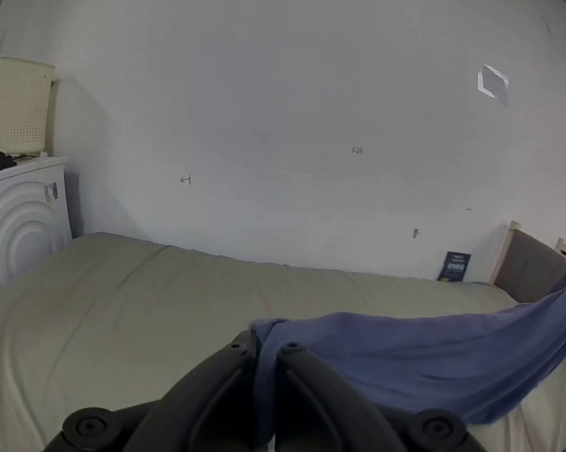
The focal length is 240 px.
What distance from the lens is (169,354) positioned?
0.409m

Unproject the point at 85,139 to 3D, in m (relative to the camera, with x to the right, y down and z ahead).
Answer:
(-0.959, -0.436, 0.844)

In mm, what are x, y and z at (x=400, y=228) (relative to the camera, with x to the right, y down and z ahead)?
(500, 8, 932)

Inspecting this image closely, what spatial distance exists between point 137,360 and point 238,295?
1.134ft

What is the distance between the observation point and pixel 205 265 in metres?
0.799

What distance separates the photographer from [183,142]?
0.854 m

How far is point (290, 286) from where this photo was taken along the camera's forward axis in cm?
75.7

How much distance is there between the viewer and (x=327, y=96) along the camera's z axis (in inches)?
31.14

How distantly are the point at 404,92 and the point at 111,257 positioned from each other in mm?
1279

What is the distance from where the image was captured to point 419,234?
36.94 inches

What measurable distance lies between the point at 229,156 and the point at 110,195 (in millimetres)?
623

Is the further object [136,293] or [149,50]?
[149,50]

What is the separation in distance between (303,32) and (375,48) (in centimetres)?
28.5

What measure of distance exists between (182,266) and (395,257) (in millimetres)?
862

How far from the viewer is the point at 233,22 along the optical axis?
0.700 meters

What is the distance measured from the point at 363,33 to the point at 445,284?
3.628 ft

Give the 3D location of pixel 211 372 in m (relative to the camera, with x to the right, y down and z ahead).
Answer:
(-0.023, 0.049, 0.067)

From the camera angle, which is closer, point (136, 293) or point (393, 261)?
point (136, 293)

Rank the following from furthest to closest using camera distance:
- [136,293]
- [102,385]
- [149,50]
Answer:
[149,50] > [136,293] > [102,385]

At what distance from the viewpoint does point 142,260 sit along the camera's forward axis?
2.437ft

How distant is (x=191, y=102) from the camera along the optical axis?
2.644 ft

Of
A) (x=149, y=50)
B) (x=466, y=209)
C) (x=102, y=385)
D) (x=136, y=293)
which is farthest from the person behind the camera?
(x=466, y=209)

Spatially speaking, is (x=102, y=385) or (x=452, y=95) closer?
(x=102, y=385)
